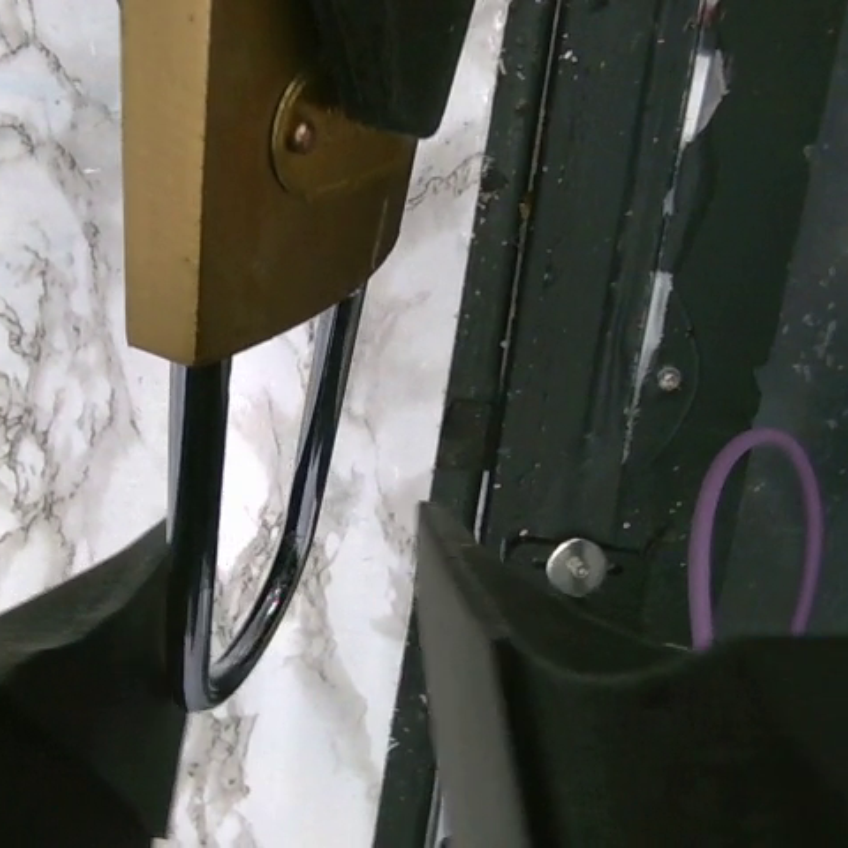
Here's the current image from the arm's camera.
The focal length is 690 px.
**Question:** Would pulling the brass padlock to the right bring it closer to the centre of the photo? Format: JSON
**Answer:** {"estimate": "yes"}

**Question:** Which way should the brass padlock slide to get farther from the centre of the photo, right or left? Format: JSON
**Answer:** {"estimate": "left"}

